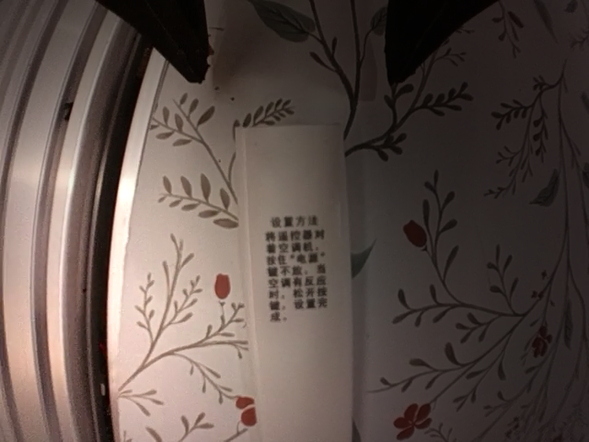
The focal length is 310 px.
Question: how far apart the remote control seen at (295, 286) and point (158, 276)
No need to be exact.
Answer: 0.05 meters

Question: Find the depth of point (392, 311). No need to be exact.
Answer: 0.11 meters

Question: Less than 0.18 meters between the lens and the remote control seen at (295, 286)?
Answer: yes

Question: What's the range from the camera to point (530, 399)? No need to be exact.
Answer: 0.11 meters

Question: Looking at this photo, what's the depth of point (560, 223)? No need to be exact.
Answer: 0.11 meters

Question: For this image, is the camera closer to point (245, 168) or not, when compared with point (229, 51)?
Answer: yes

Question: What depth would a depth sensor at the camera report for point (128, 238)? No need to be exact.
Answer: 0.10 meters

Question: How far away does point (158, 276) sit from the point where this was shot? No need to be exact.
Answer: 0.10 meters

